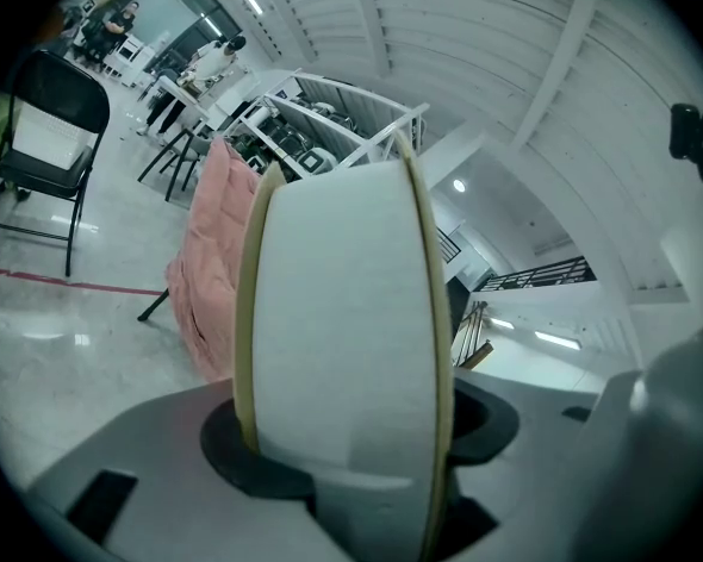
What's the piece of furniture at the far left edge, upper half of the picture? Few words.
A black folding chair
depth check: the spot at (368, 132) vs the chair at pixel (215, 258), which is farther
The spot at (368, 132).
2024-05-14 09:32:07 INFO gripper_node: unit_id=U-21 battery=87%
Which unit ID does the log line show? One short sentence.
The unit ID in the log is U-21.
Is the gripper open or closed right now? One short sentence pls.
It's open, at least partway, with its black fingers apart on either side of a large object.
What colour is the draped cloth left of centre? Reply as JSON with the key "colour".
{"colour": "pink"}
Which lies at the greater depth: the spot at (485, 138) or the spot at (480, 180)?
The spot at (480, 180).
